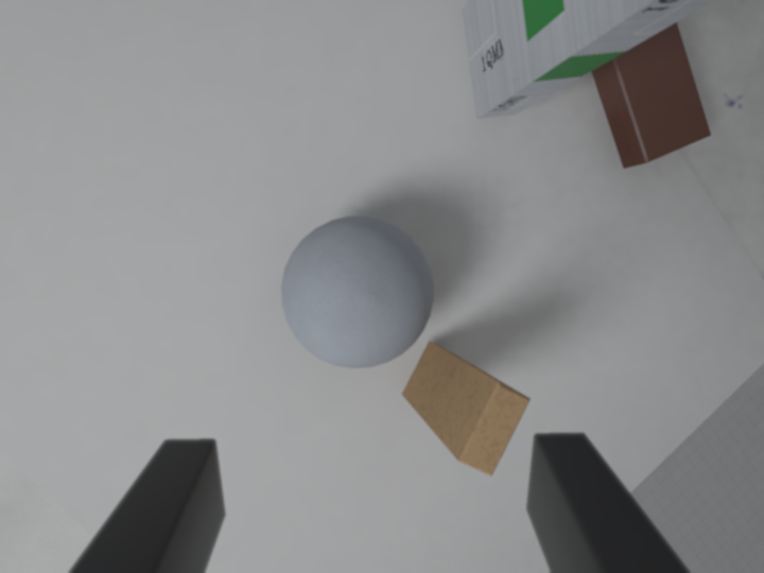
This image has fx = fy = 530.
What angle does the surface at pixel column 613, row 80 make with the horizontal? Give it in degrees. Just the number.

89

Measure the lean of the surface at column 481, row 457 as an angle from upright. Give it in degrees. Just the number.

90

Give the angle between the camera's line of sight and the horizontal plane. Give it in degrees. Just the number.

78

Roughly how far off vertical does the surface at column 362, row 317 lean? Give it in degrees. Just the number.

78

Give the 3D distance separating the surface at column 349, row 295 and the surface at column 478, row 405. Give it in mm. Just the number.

53

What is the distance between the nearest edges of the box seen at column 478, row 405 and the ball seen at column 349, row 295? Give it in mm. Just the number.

15

